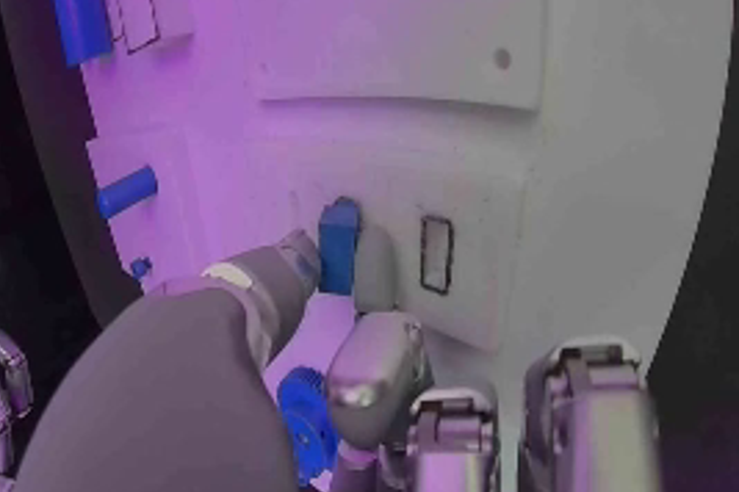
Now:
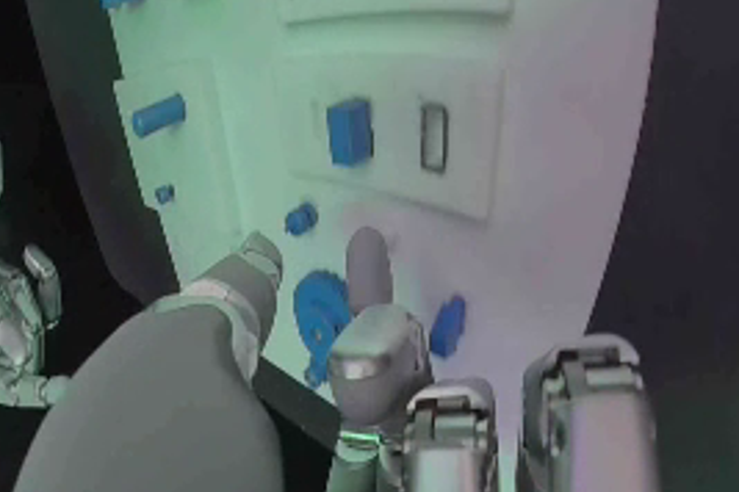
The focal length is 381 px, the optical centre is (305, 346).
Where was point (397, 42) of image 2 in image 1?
[392, 133]
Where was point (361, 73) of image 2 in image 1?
[349, 170]
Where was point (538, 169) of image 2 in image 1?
[559, 297]
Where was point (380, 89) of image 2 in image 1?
[372, 192]
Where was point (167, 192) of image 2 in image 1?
[144, 265]
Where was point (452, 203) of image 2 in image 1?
[455, 328]
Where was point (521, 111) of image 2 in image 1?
[543, 229]
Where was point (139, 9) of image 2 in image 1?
[109, 67]
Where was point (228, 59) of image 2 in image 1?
[200, 134]
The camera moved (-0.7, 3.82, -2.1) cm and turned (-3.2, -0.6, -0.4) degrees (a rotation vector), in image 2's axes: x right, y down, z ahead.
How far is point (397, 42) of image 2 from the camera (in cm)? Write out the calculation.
Same point in image 1: (392, 133)
Lens distortion: too large to triangulate
Depth: about 14.2 cm
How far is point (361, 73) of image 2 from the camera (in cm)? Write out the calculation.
Same point in image 1: (349, 170)
Lens distortion: too large to triangulate
Depth: about 15.4 cm
